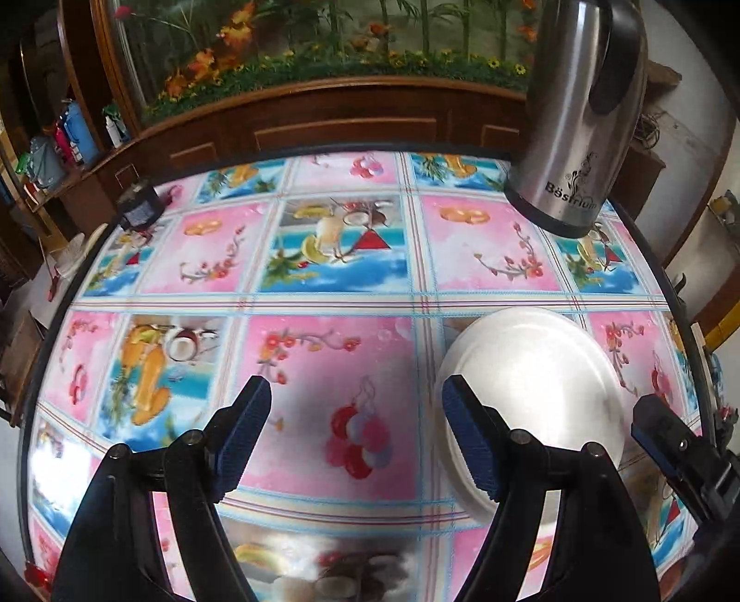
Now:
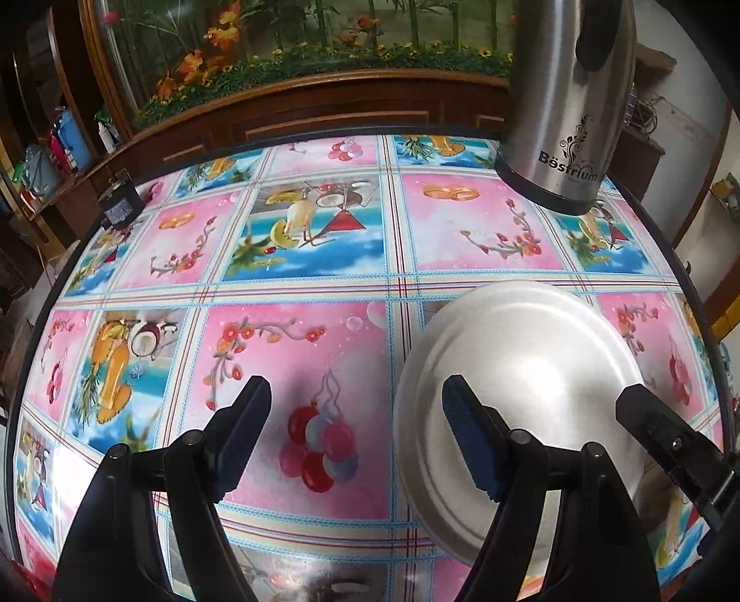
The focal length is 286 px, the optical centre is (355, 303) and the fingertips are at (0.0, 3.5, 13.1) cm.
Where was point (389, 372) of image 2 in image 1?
[416, 378]
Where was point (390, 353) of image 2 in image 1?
[416, 361]
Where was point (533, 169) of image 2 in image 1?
[539, 197]
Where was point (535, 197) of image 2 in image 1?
[539, 221]
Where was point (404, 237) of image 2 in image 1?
[425, 258]
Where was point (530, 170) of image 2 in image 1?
[536, 198]
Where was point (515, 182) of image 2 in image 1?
[522, 207]
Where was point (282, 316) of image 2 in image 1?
[320, 327]
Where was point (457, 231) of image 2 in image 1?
[471, 253]
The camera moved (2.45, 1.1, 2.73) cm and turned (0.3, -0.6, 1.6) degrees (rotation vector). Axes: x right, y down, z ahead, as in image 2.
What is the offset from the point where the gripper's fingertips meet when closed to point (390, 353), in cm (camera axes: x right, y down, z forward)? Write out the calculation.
Match in image 1: (416, 361)
Lens distortion: small
With the camera's turn undone = (416, 361) rotated by (-0.3, 0.6, -1.6) degrees = (421, 361)
Shift in x = 421 - 390 = 31 px
Pixels from centre = 421 - 355 = 66 px
Depth = (focal length · move right - pixels from centre · move ahead) / shift = (286 · 2.45 - 66 · 2.73) / 31 = (700.7 - 180.18) / 31 = 520.52 / 31 = 16.8 cm
Right of the camera = (x - centre x) · depth / focal length = (390 - 355) · 16.8 / 286 = 2.1 cm
Down from the camera = (y - centre y) · depth / focal length = (353 - 303) · 16.8 / 286 = 2.9 cm
From the fingertips = (right, down, depth) - fingertips = (2.1, 2.9, 16.8) - (0.0, 3.5, 13.1) = (2.1, -0.6, 3.7) cm
Between the fingers? no
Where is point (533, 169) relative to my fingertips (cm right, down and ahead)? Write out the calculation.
Match in image 1: (539, 197)
Lens distortion: too large to triangulate
Depth ≈ 20.8 cm
Right of the camera ≈ 16.6 cm
Down from the camera ≈ -12.5 cm
From the fingertips = (right, down, depth) - fingertips = (16.6, -12.5, 20.8) - (0.0, 3.5, 13.1) = (16.6, -16.0, 7.7) cm
Between the fingers? no
